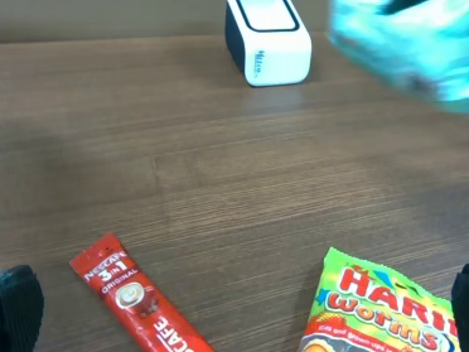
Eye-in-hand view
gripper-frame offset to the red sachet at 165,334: left: 50 millimetres / down: 136 millimetres / forward: 95 millimetres
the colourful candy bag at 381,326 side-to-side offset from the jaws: right: 77 millimetres
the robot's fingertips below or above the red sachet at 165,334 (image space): above
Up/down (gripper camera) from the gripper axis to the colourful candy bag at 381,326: down
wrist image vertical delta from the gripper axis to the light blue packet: up: 24 millimetres
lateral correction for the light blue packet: right
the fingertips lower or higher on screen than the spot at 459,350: higher
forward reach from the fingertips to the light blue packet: 142 millimetres
